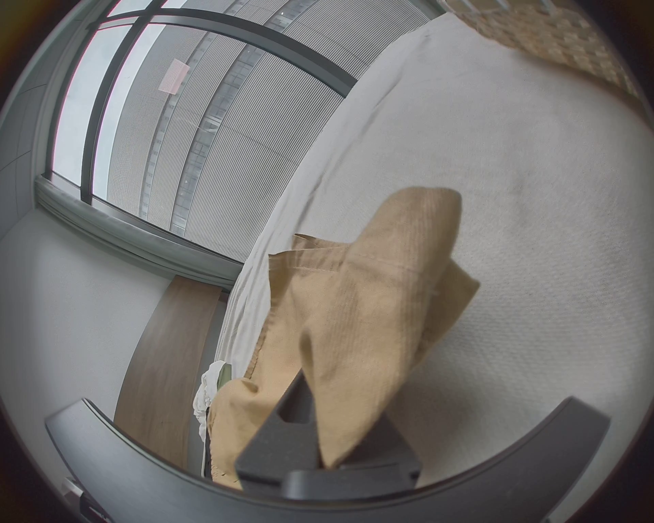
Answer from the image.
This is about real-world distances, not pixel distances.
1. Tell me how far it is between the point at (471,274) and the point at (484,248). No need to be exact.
around 13 mm
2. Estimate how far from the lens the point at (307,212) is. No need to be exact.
around 304 mm
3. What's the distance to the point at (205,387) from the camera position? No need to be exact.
around 432 mm
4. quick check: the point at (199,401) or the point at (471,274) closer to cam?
the point at (471,274)
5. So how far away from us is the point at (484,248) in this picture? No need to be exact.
around 63 mm
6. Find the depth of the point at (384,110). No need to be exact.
around 206 mm
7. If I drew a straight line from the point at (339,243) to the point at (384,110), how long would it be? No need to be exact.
around 225 mm
